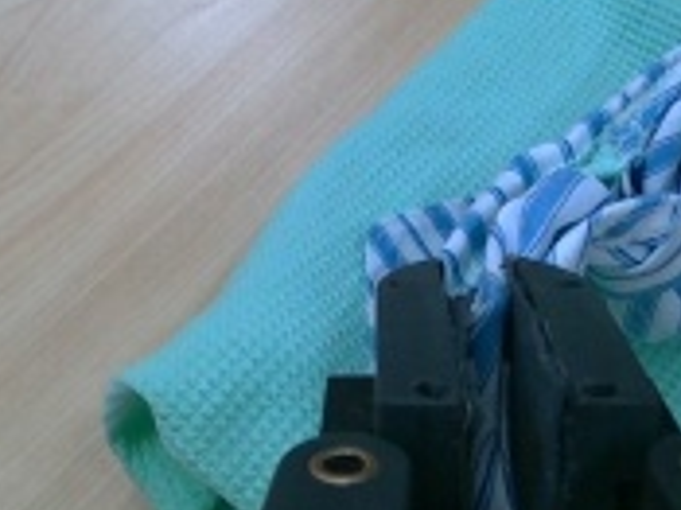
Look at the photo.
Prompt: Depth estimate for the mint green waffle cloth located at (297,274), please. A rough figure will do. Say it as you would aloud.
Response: One hundred seventy-nine millimetres

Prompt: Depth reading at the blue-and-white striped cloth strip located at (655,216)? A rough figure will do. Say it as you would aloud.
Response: One hundred twenty-six millimetres

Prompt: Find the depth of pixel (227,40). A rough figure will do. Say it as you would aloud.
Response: Two hundred forty-nine millimetres

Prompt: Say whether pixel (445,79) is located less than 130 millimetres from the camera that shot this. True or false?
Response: False

